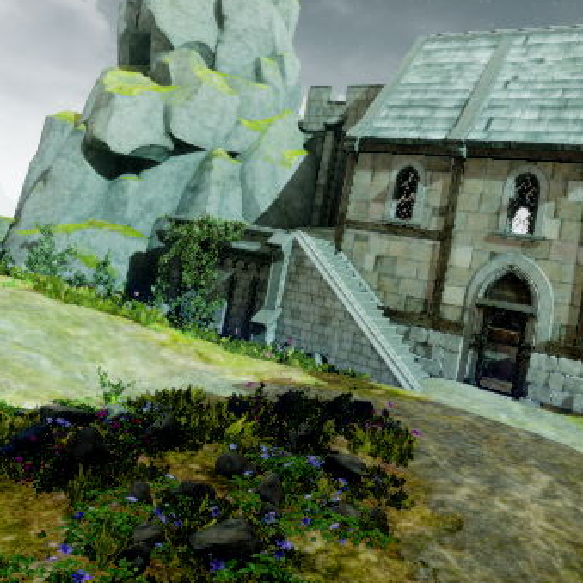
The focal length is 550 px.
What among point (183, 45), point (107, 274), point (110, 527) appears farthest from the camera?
point (183, 45)

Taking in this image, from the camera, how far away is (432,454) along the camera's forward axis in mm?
9629

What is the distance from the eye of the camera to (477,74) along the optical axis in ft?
62.8

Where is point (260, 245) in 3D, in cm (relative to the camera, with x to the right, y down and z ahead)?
(-95, -161, 1807)

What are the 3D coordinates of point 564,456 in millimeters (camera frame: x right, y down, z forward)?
(5428, 3197, 10884)

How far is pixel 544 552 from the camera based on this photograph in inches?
258

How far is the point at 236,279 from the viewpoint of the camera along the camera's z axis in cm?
1879

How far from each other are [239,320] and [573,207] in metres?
11.0

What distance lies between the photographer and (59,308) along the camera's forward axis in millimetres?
13667

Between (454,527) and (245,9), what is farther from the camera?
(245,9)

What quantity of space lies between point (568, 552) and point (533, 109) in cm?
1439

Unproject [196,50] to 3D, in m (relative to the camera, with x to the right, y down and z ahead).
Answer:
(-4.48, -11.62, 25.63)

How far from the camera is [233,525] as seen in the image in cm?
570

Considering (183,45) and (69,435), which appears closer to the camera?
(69,435)

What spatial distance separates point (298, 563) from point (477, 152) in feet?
47.2

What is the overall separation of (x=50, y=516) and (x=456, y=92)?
1816 cm

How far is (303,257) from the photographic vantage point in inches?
674

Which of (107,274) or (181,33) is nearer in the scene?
(107,274)

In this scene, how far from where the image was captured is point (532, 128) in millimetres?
16244

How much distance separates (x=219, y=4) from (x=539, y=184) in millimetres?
18425

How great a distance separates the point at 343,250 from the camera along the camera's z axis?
19385 mm

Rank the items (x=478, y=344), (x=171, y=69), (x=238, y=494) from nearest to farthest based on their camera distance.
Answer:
(x=238, y=494) → (x=478, y=344) → (x=171, y=69)

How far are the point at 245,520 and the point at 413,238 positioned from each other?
13.6 m
